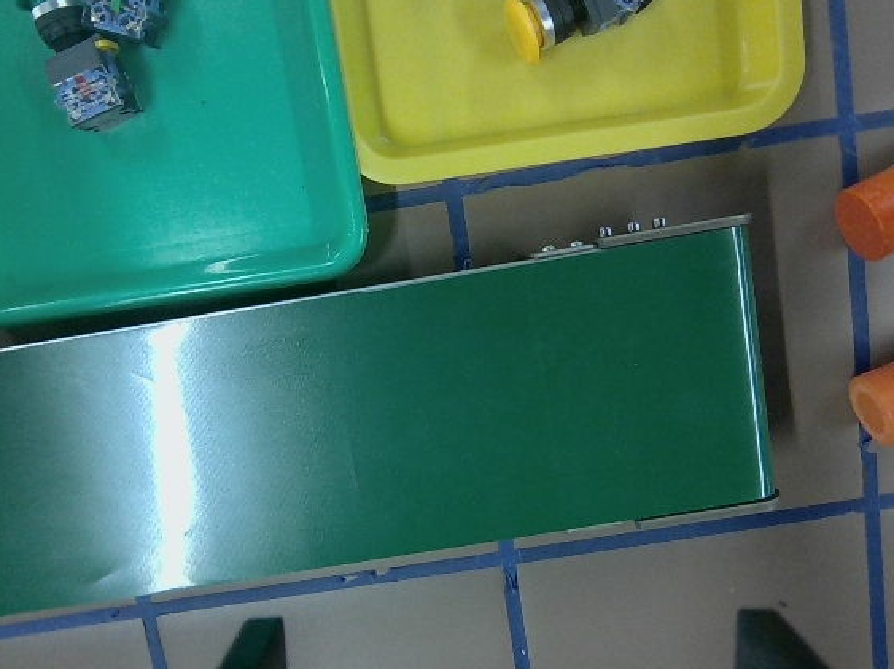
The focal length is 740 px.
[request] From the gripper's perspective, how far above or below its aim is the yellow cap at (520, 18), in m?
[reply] For the arm to point straight at the yellow cap at (520, 18), its up/down shift in the gripper's own frame is 0.217m up.
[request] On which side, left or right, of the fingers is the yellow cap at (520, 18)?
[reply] Relative to the end effector, the yellow cap at (520, 18) falls on the right.
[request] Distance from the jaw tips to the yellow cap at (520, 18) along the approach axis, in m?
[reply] The approach depth from the fingertips to the yellow cap at (520, 18) is about 0.265m.
